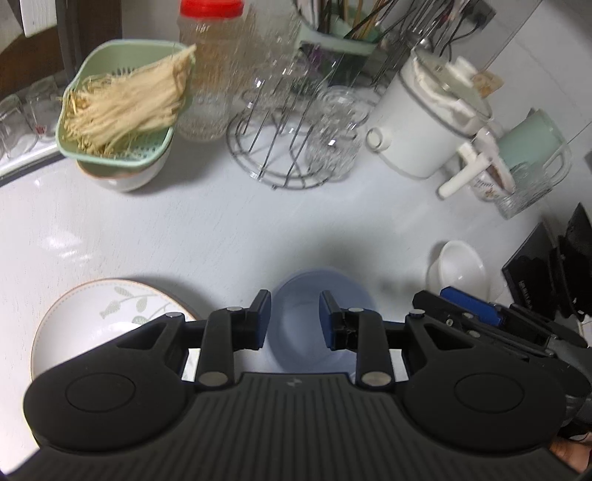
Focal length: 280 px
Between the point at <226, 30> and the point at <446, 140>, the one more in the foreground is the point at <226, 30>.
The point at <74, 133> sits 19.7cm from the camera.
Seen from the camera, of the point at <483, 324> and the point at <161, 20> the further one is the point at <161, 20>.
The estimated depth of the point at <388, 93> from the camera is 39.9cm.
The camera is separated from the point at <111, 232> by 26.1cm.
